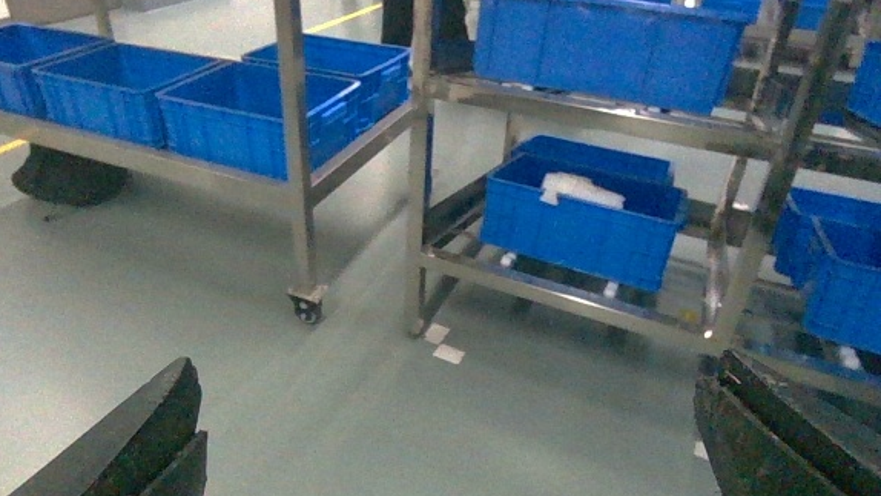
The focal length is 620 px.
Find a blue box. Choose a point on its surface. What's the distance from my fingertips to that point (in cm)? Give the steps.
Where the fingertips would meet: pixel (456, 366), depth ~ 10.0 cm
Blue box: pixel (640, 52), depth ~ 109.8 cm
Forward = object depth - fingertip depth = 109.8 - 10.0 = 99.8 cm
Right of the fingertips ~ 41.4 cm
Down from the fingertips ~ -33.2 cm
Total distance = sqrt(forward**2 + right**2 + down**2) = sqrt(99.8**2 + 41.4**2 + (-33.2)**2) = 113.0 cm
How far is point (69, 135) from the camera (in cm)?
173.0
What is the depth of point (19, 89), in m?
1.78
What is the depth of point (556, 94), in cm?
119.3
